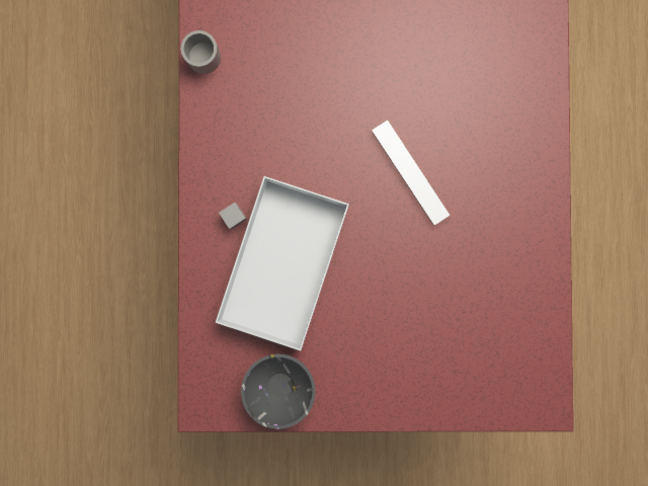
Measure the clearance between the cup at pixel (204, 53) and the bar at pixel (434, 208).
0.263 m
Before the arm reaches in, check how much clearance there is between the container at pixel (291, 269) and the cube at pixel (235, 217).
0.009 m
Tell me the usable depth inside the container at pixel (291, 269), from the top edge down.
0.046 m
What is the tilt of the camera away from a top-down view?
1 degree
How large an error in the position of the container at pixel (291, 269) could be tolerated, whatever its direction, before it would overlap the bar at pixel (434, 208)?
0.097 m
